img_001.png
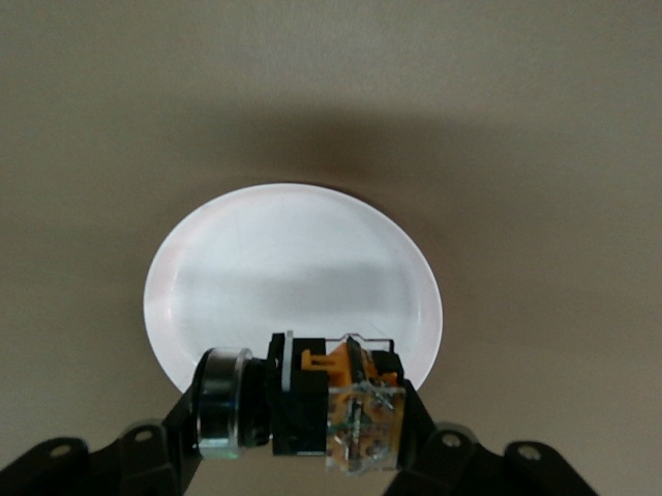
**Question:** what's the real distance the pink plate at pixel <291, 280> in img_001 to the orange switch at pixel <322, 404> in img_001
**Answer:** The orange switch at pixel <322, 404> in img_001 lies at a distance from the pink plate at pixel <291, 280> in img_001 of about 14.0 cm.

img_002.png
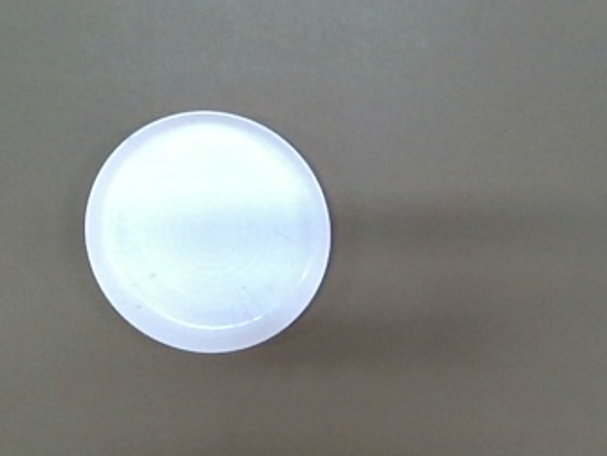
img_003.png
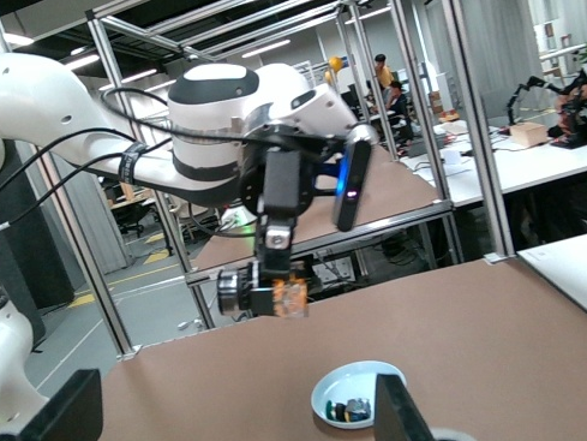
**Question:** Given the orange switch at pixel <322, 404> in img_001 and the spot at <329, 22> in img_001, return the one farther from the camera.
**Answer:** As for the orange switch at pixel <322, 404> in img_001 and the spot at <329, 22> in img_001, the farther away is the spot at <329, 22> in img_001.

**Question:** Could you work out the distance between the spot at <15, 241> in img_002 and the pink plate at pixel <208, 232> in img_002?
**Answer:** The pink plate at pixel <208, 232> in img_002 lies at a distance from the spot at <15, 241> in img_002 of about 15.2 cm.

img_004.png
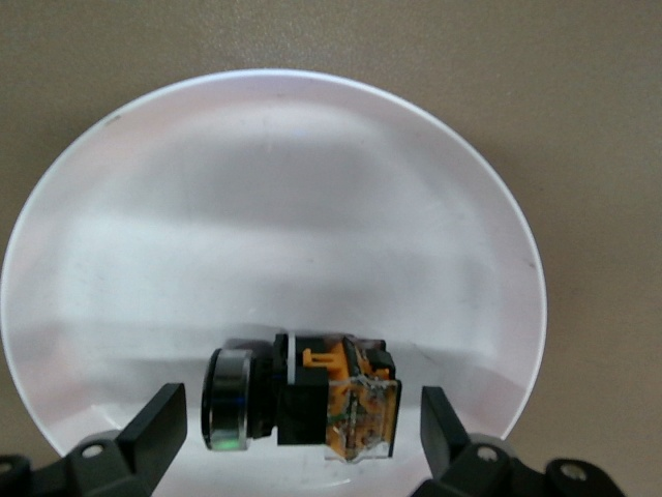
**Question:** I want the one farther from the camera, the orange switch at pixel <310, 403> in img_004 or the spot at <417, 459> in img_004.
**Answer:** In terms of distance to the camera, between the orange switch at pixel <310, 403> in img_004 and the spot at <417, 459> in img_004 the larger belongs to the spot at <417, 459> in img_004.

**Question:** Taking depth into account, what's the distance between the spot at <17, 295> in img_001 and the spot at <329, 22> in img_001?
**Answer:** In the real scene, the spot at <17, 295> in img_001 and the spot at <329, 22> in img_001 are separated by 26.4 cm, point to point.

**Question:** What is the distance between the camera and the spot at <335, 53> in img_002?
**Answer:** The distance between the lens and the spot at <335, 53> in img_002 is 52.2 cm.

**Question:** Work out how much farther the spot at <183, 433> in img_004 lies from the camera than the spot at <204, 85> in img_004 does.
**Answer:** The extra depth of the spot at <183, 433> in img_004 over the spot at <204, 85> in img_004 is 3.9 cm.

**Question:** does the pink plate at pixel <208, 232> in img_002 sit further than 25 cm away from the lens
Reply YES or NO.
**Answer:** YES

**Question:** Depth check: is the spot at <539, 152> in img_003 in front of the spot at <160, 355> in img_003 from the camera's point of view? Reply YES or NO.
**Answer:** NO

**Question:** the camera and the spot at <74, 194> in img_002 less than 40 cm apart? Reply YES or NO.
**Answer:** NO

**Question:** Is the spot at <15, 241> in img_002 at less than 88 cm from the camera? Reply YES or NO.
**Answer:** YES

